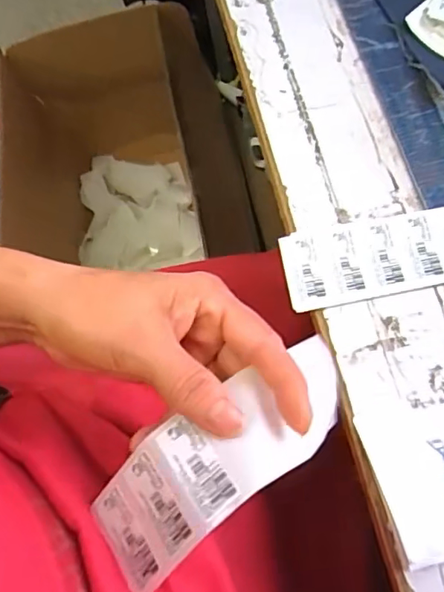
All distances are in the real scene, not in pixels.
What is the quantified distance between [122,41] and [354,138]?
2.304 ft

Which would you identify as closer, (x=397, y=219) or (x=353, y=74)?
(x=397, y=219)

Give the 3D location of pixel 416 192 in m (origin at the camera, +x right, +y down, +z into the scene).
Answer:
(0.135, -0.072, 0.360)

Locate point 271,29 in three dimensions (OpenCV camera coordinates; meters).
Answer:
(0.040, -0.217, 0.424)

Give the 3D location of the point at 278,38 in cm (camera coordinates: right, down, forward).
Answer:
(4.5, -20.6, 41.7)

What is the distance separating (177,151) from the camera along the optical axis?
1170mm

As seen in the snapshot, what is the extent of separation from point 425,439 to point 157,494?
158 mm

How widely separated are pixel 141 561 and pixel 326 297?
17.7cm

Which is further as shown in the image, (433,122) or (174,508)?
(433,122)

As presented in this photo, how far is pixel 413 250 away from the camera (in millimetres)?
341

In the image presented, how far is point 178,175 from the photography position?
1206mm

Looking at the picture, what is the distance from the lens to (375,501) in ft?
1.00

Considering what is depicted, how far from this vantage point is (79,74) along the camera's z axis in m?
1.00

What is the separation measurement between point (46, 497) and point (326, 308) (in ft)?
0.61

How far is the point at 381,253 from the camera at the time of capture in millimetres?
342

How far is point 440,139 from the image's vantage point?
0.37m

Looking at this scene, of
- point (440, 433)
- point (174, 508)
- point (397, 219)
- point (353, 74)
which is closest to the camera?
point (174, 508)

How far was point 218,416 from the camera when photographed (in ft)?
0.81

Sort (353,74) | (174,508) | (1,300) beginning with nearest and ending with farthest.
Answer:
(174,508) < (1,300) < (353,74)

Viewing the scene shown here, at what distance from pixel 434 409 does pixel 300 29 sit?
1.017 feet

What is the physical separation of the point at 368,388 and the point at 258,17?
1.026 feet

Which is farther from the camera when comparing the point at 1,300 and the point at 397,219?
the point at 397,219

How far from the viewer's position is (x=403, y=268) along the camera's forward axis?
33.9 cm
